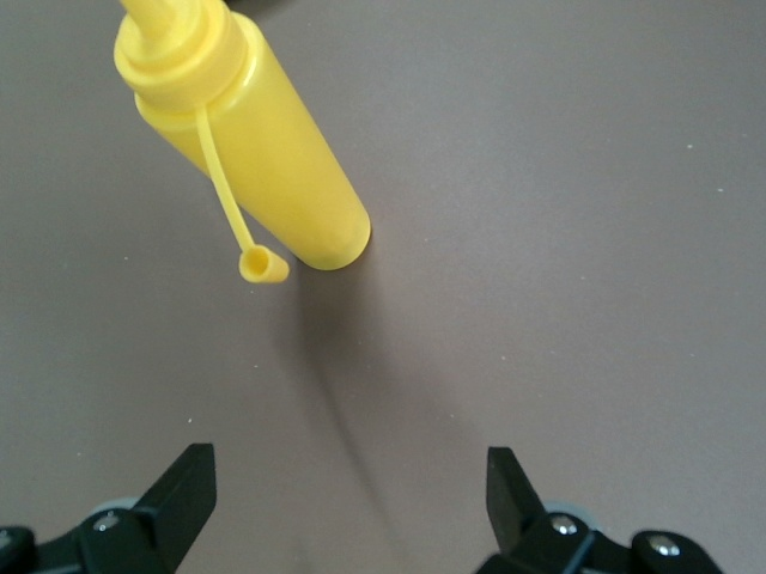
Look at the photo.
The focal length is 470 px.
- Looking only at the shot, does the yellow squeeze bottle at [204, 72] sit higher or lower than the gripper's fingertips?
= higher
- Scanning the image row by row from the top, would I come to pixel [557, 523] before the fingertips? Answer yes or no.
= no
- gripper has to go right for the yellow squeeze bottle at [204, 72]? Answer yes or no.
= no
